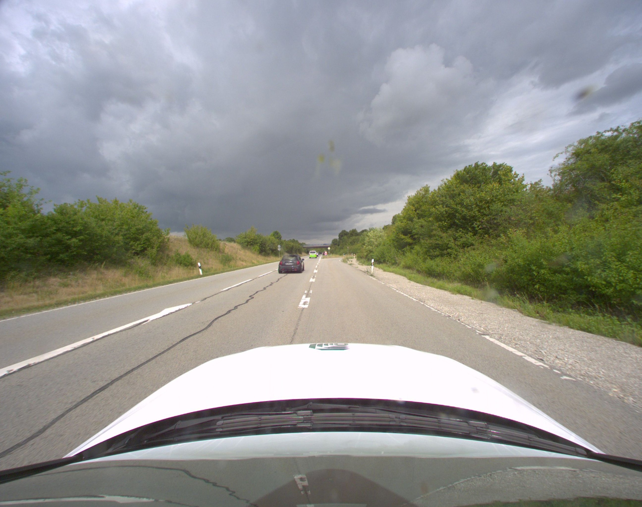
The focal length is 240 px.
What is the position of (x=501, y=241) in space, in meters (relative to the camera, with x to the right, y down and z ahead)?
(7.75, -0.44, 10.59)

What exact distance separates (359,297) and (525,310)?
179 inches

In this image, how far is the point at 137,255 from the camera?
61.1ft

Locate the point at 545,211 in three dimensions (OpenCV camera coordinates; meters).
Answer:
(8.96, -1.64, 9.80)

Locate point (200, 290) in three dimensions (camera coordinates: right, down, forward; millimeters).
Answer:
(-5099, 1555, 9788)

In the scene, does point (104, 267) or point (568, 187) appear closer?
point (568, 187)

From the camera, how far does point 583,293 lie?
5865 millimetres

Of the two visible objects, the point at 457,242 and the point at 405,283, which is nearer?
the point at 405,283

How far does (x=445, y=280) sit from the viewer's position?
1196cm

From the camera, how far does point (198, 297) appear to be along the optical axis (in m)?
8.29

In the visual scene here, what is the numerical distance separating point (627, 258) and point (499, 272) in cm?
302

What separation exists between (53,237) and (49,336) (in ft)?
39.5

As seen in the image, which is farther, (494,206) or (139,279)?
(139,279)

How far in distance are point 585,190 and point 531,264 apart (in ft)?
15.8

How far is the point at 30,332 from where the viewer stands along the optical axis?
486cm

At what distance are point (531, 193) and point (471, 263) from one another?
569 centimetres

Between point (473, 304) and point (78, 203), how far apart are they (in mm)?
24937

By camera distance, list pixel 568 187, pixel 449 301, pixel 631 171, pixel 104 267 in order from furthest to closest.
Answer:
pixel 104 267 → pixel 568 187 → pixel 631 171 → pixel 449 301

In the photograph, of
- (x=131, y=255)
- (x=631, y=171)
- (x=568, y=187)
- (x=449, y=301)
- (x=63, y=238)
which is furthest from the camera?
(x=131, y=255)

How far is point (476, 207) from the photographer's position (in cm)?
1345

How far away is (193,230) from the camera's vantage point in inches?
1200

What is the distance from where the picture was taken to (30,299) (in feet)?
30.3

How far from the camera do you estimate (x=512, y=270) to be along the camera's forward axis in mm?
7981
